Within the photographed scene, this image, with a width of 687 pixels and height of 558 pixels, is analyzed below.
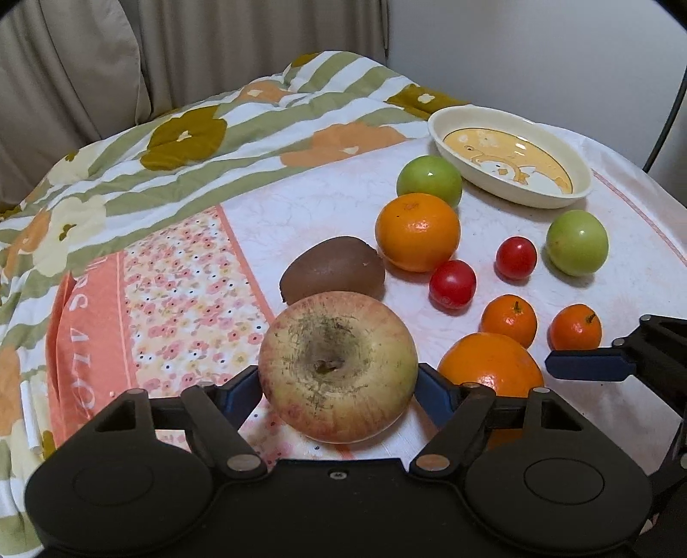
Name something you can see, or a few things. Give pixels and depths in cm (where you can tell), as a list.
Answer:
- striped flowered quilt (180, 142): 71.0 cm
- pink floral band (189, 292)
- large yellow-red apple (338, 365): 12.4 cm
- kiwi (333, 268): 18.7 cm
- cream oval dish (576, 195): 22.5 cm

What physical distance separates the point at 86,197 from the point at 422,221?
0.857 metres

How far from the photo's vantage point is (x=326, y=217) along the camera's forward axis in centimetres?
26.2

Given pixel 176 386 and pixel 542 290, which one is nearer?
pixel 176 386

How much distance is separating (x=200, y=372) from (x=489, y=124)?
1.402ft

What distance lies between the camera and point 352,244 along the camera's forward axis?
0.644ft

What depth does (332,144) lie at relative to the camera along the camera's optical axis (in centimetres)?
66.4

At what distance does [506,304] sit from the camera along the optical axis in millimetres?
170

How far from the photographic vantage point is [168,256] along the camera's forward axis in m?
0.247

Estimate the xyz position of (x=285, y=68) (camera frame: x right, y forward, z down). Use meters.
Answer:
(-0.204, 1.003, -0.893)

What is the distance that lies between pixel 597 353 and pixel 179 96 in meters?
1.347

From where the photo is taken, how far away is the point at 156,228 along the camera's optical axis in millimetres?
559

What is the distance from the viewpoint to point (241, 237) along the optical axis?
25.3 cm

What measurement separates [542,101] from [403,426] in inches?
40.93

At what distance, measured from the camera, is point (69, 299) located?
0.212 metres

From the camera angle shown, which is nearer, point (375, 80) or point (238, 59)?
point (375, 80)

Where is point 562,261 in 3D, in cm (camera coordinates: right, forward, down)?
(17.2, 20.1, -2.8)
